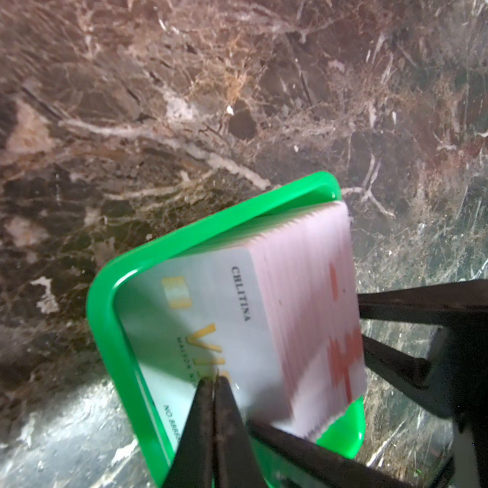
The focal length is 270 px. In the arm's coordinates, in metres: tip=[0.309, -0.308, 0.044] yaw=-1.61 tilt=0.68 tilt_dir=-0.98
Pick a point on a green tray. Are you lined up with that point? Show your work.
Green tray: at (317, 188)
Spot straight below the gripper: (192, 378)
Offset right in the image ≈ 0.039 m
Offset up in the image ≈ 0.067 m
Image right, in the arm's axes = (cos(yaw), sin(yaw)) = (cos(-1.61), sin(-1.61)) = (-0.039, -0.999)
Image up, in the arm's axes = (-sin(yaw), cos(yaw)) = (0.999, -0.039)
Move = offset right × image right + offset up × image up = 0.039 × (-0.039, -0.999) + 0.067 × (0.999, -0.039) = (0.065, -0.042) m
New position = tip + move = (0.309, -0.308) + (0.065, -0.042) = (0.374, -0.350) m
Distance to move = √(0.065² + (-0.042)²) = 0.077 m
Lined up (within 0.02 m)? 0.077 ≥ 0.02, so no
